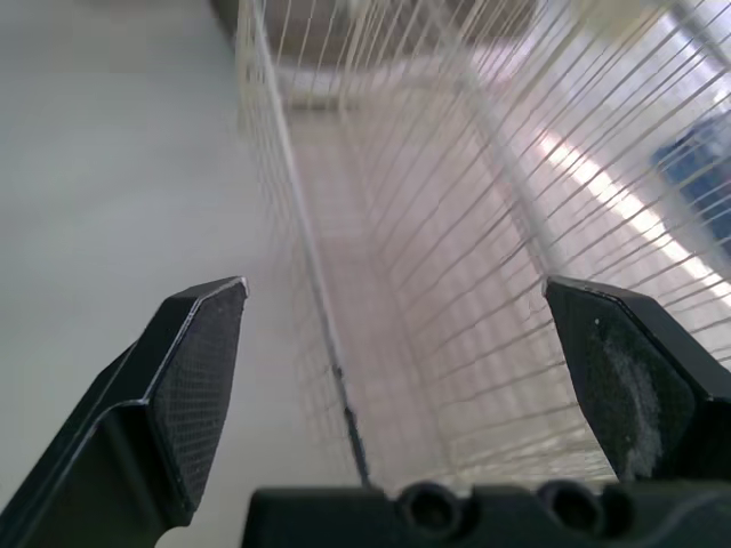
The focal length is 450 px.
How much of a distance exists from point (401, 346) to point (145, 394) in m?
0.215

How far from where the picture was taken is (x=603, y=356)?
78 millimetres

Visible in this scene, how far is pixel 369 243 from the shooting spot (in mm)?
292

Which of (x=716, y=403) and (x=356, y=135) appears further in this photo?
(x=356, y=135)

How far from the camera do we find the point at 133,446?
60mm

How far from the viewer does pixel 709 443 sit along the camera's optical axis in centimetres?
5.9

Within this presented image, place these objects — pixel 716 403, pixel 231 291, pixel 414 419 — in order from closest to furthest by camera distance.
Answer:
pixel 716 403 < pixel 231 291 < pixel 414 419

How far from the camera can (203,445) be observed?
2.96 inches

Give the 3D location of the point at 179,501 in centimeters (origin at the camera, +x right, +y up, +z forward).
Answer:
(-2.8, -3.5, 6.8)

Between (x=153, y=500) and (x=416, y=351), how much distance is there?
212mm

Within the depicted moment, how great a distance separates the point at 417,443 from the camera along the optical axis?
241 mm

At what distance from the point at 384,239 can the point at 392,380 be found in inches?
3.68

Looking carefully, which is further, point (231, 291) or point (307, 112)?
point (307, 112)

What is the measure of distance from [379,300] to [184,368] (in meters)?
0.210

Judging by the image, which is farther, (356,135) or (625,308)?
(356,135)

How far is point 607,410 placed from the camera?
0.077 metres

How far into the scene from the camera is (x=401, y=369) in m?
0.259

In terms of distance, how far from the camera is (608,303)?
0.250 feet

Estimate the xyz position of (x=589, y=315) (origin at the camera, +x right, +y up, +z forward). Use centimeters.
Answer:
(4.2, -0.8, 8.3)

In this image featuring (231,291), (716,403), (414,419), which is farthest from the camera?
(414,419)

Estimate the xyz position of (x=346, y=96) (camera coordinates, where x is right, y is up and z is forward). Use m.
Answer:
(-0.014, 0.128, 0.324)

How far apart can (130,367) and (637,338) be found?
76mm
